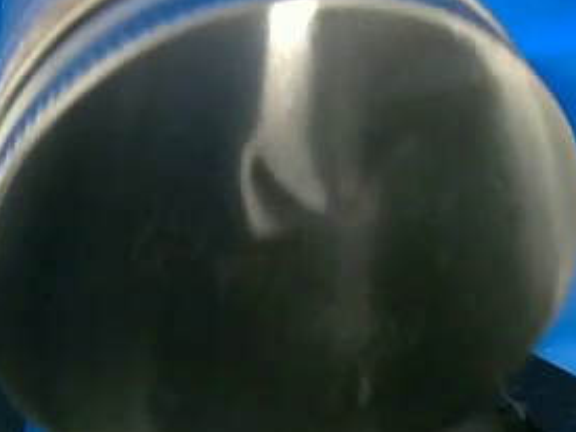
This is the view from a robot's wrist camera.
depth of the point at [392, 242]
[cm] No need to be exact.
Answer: 8 centimetres
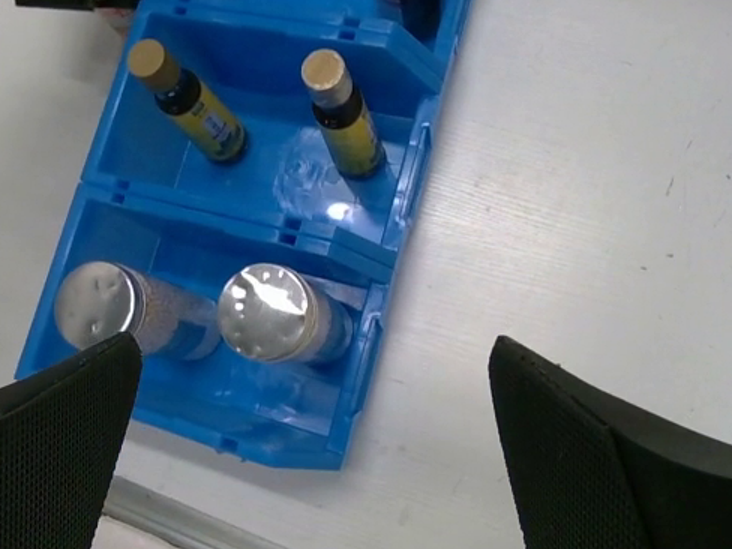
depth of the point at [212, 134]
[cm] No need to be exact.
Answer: 47 centimetres
